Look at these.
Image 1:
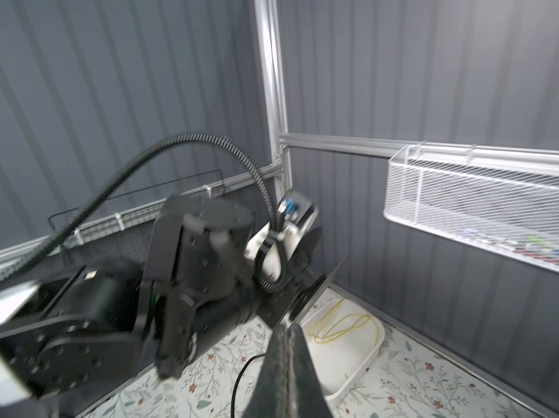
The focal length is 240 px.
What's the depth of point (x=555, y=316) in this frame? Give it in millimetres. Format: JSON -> {"value_mm": 407}
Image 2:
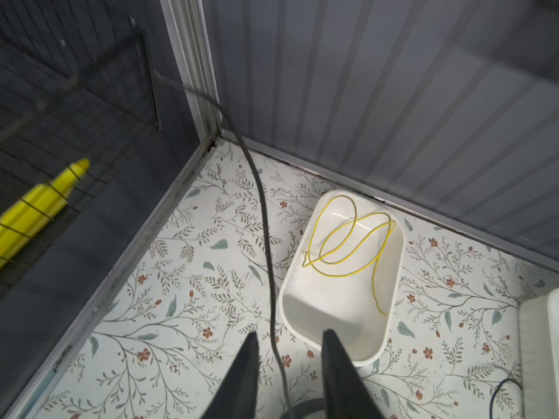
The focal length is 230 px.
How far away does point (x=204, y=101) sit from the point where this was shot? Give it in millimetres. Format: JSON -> {"value_mm": 507}
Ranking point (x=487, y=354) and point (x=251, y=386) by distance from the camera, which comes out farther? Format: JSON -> {"value": "point (x=487, y=354)"}
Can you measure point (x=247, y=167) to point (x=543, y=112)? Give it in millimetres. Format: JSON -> {"value_mm": 476}
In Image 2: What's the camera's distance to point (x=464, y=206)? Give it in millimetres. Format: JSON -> {"value_mm": 478}
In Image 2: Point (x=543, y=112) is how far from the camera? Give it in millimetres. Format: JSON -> {"value_mm": 300}
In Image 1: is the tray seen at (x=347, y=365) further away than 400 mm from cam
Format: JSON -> {"value": true}
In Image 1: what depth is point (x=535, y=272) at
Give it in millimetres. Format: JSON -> {"value_mm": 409}
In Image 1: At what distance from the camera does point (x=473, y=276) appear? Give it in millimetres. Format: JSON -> {"value_mm": 488}
